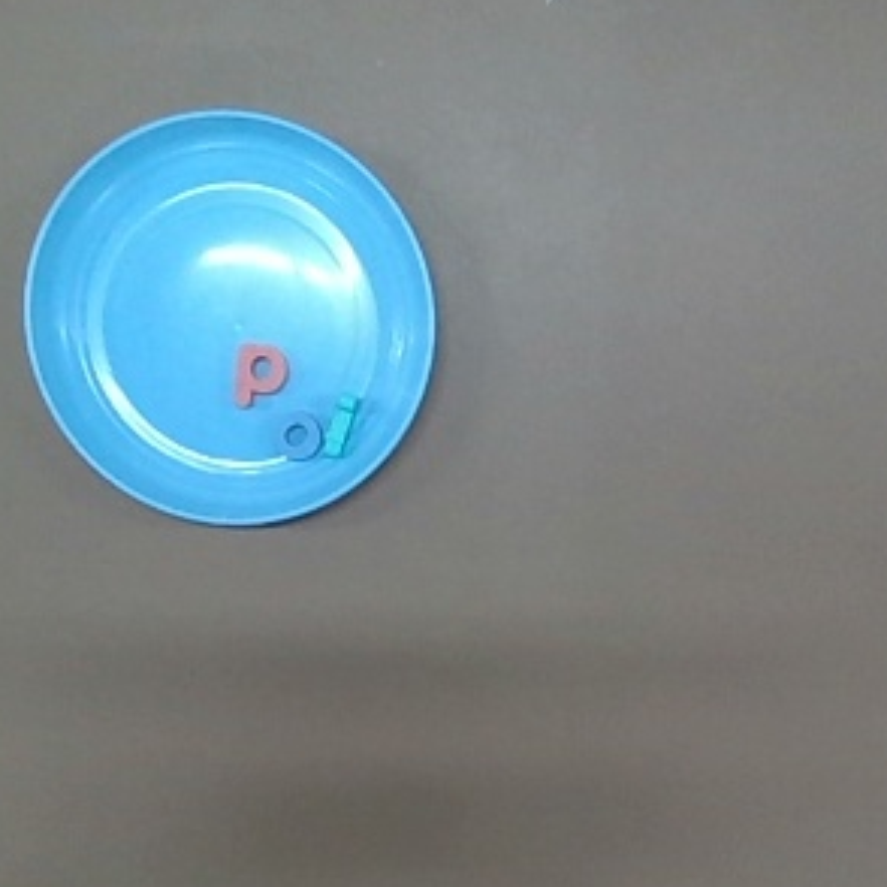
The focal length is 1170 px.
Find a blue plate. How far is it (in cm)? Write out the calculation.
Pixel: (233, 315)
Edges: (230, 113), (230, 523)
Span in the image = 523 - 113 = 410 px
True span ~ 19.8 cm
Depth = focal length * true span / span in the image = 1170 * 19.8 / 410 = 56.5 cm
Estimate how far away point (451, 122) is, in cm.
58.2
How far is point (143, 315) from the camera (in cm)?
58.2
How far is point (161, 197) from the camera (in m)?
0.573
